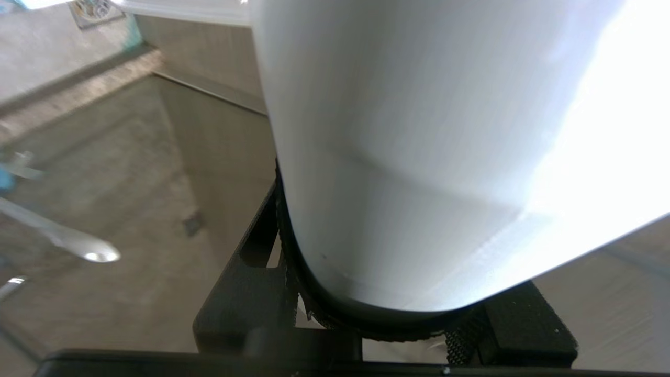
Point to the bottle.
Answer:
(419, 157)

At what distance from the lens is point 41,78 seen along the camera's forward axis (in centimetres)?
65.3

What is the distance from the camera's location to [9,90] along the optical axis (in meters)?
0.608

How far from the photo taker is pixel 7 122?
0.606m

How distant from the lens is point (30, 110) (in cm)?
64.0

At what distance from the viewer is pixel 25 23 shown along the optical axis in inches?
23.65
